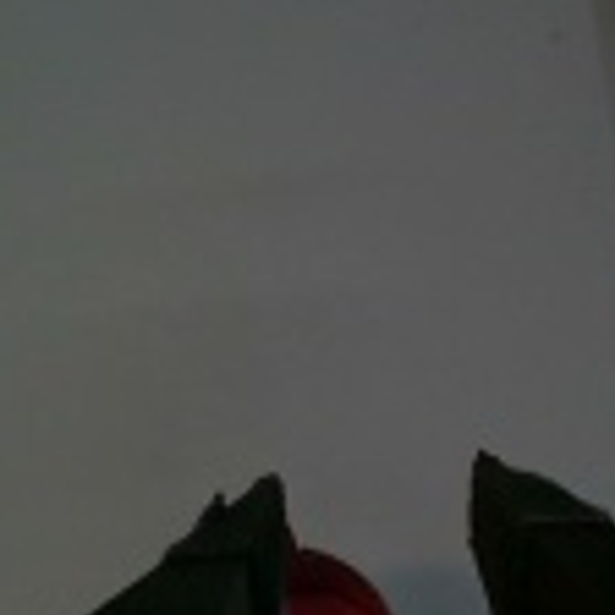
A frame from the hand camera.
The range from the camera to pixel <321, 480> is 0.242 metres.
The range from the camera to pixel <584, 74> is 0.281 metres.
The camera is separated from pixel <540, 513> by 0.116 metres.
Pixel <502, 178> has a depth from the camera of 0.271 metres.
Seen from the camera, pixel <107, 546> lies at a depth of 0.243 metres.
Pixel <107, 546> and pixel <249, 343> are 0.061 metres apart.
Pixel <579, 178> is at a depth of 0.267 metres.
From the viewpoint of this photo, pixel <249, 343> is 0.261 metres away.
